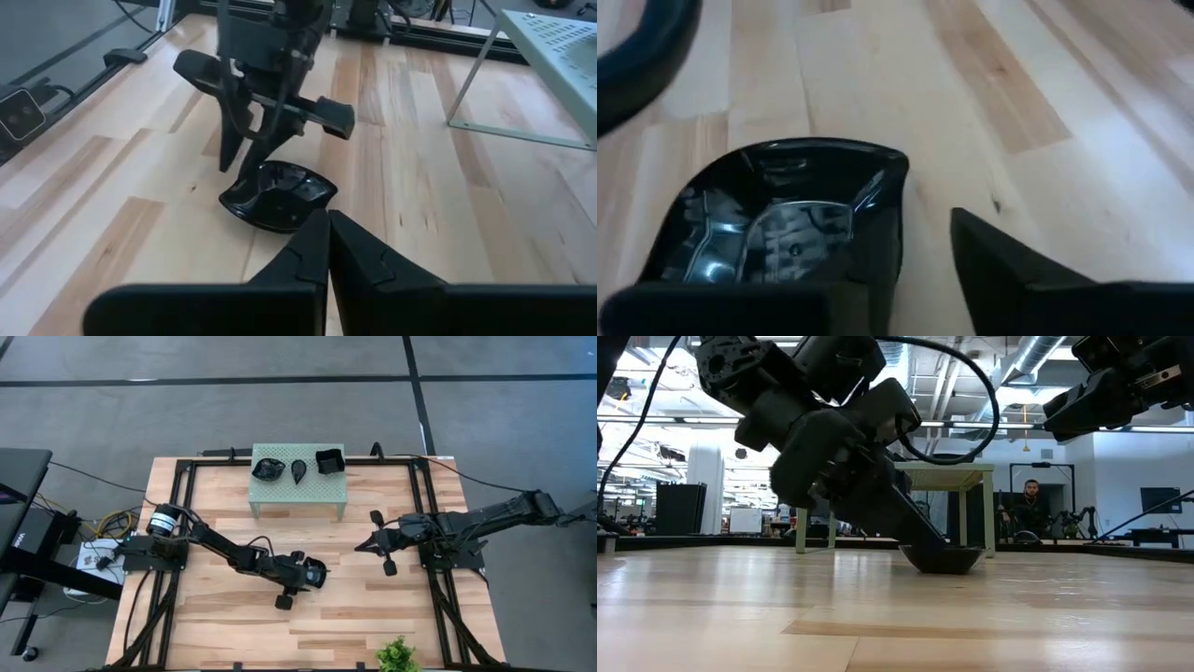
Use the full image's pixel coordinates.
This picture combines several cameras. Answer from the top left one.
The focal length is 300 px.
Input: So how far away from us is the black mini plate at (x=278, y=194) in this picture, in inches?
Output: 10.7 in
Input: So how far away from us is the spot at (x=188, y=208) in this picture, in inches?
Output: 11.5 in
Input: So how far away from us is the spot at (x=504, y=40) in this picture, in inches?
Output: 25.4 in
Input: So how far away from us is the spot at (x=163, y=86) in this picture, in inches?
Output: 17.2 in
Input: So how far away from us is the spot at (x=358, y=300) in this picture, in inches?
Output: 2.7 in
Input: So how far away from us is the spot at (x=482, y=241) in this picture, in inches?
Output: 11.7 in
